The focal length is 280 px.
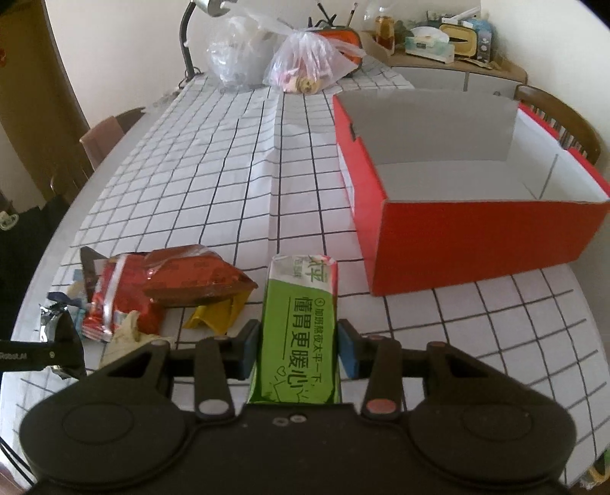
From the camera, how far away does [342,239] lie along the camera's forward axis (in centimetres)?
28.5

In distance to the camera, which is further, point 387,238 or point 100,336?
point 100,336

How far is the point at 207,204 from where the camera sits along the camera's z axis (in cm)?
35.3

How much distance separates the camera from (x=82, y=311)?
235mm

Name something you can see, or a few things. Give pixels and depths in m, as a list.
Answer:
- green packet (301,331): 0.130 m
- red box (477,244): 0.183 m

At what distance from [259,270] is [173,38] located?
1.096 meters

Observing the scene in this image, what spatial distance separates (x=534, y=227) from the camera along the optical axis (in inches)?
6.57

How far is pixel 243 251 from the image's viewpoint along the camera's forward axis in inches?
11.51

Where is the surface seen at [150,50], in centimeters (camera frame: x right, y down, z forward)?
(-59.6, -83.6, 77.9)

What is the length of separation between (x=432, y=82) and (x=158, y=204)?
0.869m

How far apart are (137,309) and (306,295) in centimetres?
18.0

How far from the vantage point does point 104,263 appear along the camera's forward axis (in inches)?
10.45

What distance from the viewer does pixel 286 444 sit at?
4.6 cm

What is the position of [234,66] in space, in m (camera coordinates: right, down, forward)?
(-0.174, -0.509, 0.608)

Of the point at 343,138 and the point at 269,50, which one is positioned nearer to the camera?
the point at 343,138

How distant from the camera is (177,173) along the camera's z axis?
0.419m

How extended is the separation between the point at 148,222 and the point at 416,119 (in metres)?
0.382

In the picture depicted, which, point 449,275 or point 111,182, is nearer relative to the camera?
point 449,275
